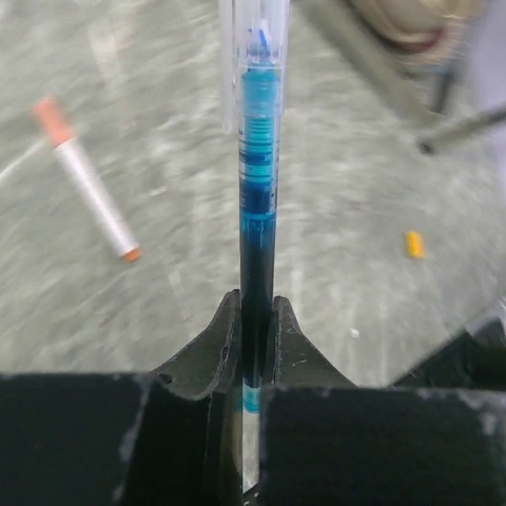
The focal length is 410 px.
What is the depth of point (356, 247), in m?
0.46
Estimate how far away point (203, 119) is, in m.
0.36
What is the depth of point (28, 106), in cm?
27.8
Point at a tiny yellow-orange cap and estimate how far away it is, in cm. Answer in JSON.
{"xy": [414, 244], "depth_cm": 50.9}
